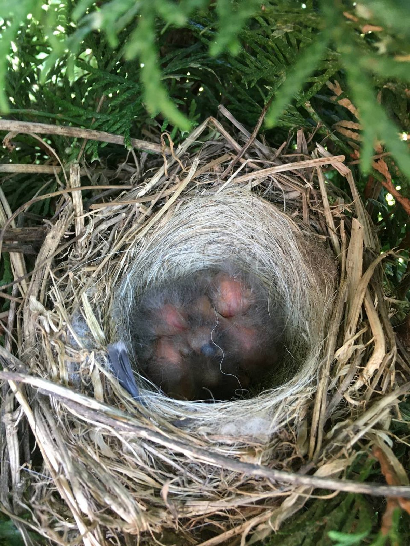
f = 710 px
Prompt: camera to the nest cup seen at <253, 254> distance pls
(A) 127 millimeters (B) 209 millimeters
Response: (B)

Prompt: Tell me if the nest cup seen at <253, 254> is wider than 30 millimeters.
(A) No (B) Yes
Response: (B)

